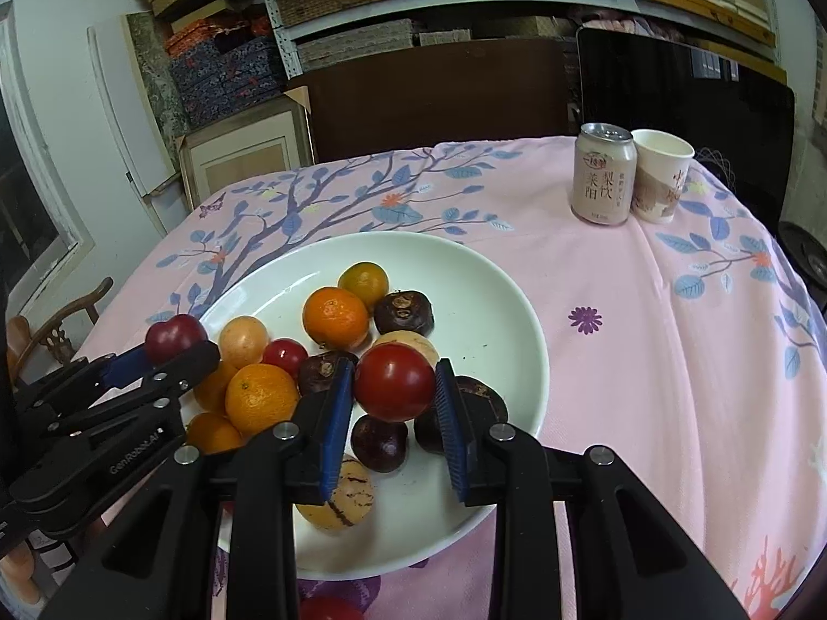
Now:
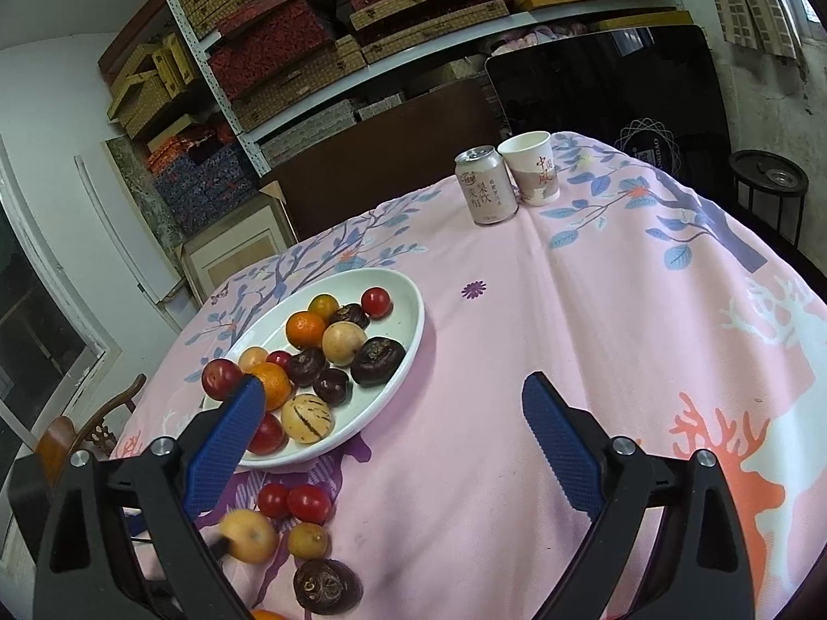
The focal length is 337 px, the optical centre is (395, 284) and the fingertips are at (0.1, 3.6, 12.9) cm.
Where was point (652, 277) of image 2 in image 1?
[776, 383]
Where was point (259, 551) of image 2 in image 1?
out of view
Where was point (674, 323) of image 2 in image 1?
[782, 448]
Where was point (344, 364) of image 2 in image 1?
[409, 418]
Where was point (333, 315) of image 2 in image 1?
[381, 303]
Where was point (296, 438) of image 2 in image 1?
[316, 525]
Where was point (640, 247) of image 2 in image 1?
[769, 336]
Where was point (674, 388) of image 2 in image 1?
[770, 527]
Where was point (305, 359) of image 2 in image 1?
[331, 372]
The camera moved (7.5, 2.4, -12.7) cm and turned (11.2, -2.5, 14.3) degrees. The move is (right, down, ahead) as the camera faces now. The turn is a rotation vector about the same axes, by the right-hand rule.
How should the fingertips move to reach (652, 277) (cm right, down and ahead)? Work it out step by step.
In image 1: (776, 383)
Lens distortion: too large to triangulate
Depth ≈ 20.8 cm
Right of the camera ≈ 20.3 cm
Down from the camera ≈ -0.5 cm
Offset = (right, down, depth) - fingertips = (20.3, -0.5, 20.8) - (0.1, 3.6, 12.9) = (20.2, -4.1, 7.9) cm
Between the fingers? no
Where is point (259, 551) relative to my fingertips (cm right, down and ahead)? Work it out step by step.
In image 1: out of view, so can't triangulate
Depth ≈ 15.3 cm
Right of the camera ≈ -8.8 cm
Down from the camera ≈ 17.3 cm
Offset = (right, down, depth) - fingertips = (-8.8, 17.3, 15.3) - (0.1, 3.6, 12.9) = (-8.9, 13.7, 2.4) cm
Between the fingers? no
